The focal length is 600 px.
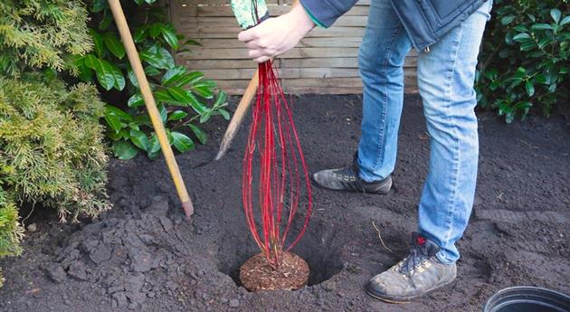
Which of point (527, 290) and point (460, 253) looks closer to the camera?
point (527, 290)

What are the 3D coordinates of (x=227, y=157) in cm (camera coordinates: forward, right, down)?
(327, -31, 1)

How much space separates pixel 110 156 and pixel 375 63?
1.50m

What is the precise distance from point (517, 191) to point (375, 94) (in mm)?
968

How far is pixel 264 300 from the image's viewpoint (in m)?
2.27

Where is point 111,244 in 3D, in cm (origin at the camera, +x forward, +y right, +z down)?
(250, -72, 37)

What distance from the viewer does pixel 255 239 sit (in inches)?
98.2

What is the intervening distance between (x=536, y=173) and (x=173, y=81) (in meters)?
2.06

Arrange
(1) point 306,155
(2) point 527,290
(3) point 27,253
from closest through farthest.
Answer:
(2) point 527,290, (3) point 27,253, (1) point 306,155

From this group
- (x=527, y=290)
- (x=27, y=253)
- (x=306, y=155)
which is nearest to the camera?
(x=527, y=290)

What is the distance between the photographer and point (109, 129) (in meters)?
3.17

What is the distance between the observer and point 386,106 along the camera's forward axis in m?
2.78

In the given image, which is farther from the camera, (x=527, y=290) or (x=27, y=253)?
(x=27, y=253)

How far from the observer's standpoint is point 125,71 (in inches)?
130

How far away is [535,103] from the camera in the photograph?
3.85 meters

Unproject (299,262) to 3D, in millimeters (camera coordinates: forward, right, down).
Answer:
(2586, 65, 462)

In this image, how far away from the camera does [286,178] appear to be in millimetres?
3160

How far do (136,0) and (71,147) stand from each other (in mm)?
901

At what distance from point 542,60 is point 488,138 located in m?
0.56

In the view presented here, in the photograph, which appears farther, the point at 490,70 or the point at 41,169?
the point at 490,70

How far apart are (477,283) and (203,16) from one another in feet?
7.65

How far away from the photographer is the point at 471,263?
2543 millimetres

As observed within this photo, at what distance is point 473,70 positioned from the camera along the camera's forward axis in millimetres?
2092
